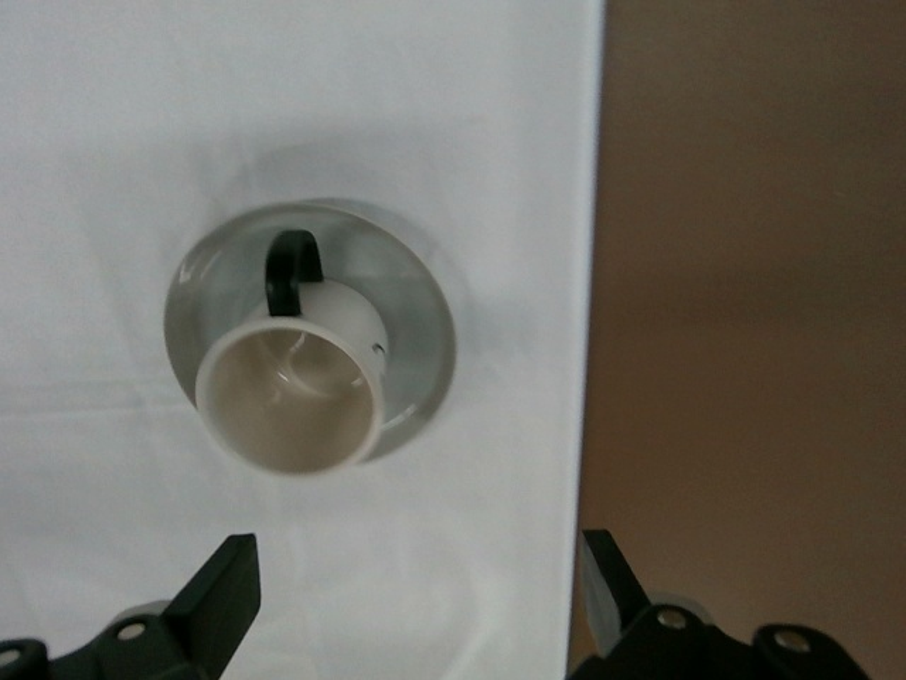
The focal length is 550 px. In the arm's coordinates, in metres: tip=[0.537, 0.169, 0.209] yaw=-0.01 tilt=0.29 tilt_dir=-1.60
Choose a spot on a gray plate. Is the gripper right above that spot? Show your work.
Gray plate: at (412, 301)
Where the gripper would land: (437, 311)
Error right in the picture ≈ -0.015 m
Error up in the picture ≈ 0.007 m
Picture right, in the arm's axes = (cos(yaw), sin(yaw)) = (cos(-0.01), sin(-0.01)) = (1.000, -0.010)
Picture up, in the arm's axes = (-sin(yaw), cos(yaw)) = (0.010, 1.000)
Move = error right × picture right + error up × picture up = -0.015 × (1.000, -0.010) + 0.007 × (0.010, 1.000) = (-0.015, 0.007) m
New position = tip + move = (0.537, 0.169) + (-0.015, 0.007) = (0.522, 0.176) m
Length of the move = √((-0.015)² + 0.007²) = 0.017 m
Lined up (within 0.02 m)? 0.017 < 0.02, so yes
